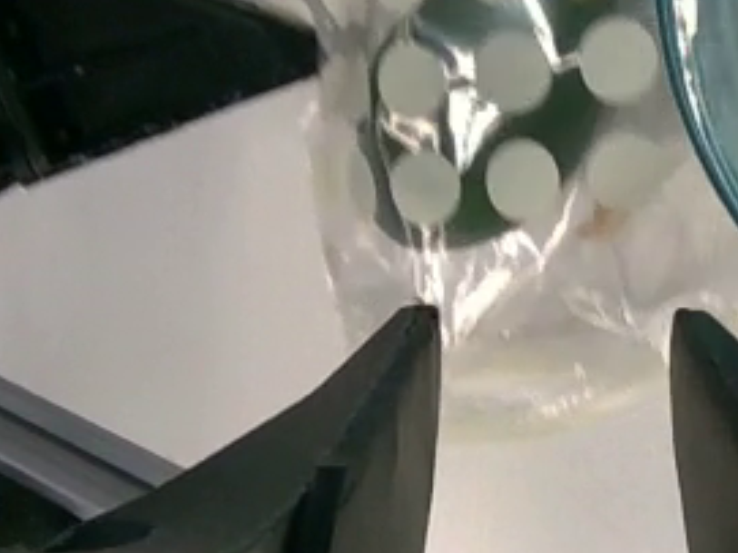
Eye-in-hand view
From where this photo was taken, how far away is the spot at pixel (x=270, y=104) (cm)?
That's 36.6 centimetres.
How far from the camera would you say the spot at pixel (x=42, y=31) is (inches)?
The depth is 11.2 inches.
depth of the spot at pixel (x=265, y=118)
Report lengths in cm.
Depth: 37.0 centimetres.
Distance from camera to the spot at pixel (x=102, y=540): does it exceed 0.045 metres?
Yes
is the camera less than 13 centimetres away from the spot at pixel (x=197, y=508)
Yes
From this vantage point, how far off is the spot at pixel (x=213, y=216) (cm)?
The spot at pixel (x=213, y=216) sits about 40.2 centimetres away.
